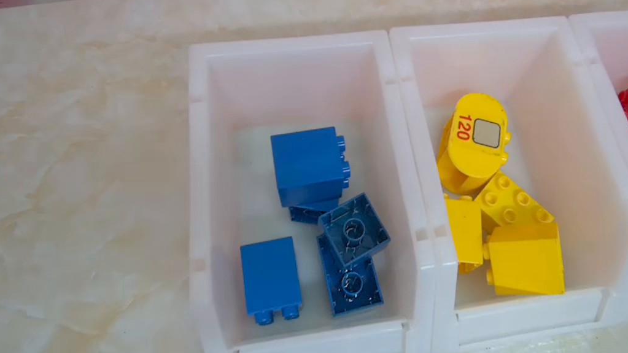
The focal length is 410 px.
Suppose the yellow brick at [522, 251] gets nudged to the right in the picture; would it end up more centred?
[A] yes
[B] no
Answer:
B
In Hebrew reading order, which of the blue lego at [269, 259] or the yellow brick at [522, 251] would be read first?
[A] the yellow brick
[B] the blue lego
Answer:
A
